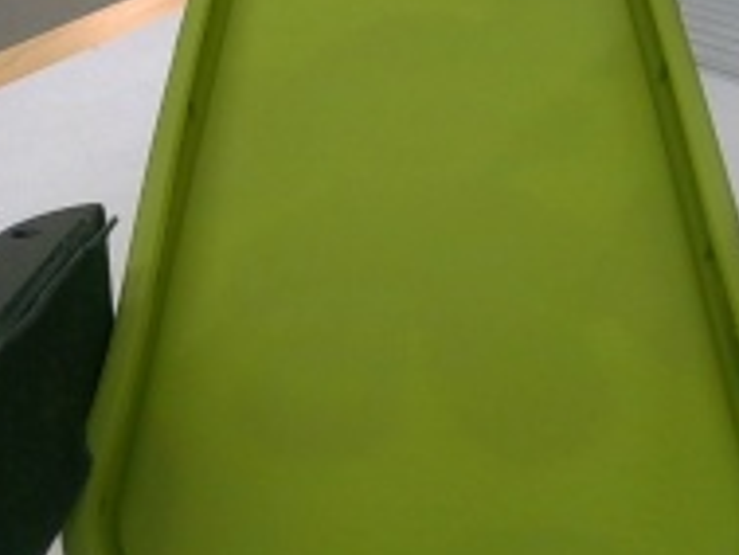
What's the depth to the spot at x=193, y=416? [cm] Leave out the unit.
9.2
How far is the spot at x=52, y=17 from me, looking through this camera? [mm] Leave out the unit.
2043
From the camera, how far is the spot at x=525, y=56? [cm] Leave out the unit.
12.7
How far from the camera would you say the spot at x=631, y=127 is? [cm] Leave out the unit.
11.3
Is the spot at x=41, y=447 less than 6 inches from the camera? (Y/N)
Y.
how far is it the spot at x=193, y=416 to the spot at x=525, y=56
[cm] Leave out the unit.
7.3
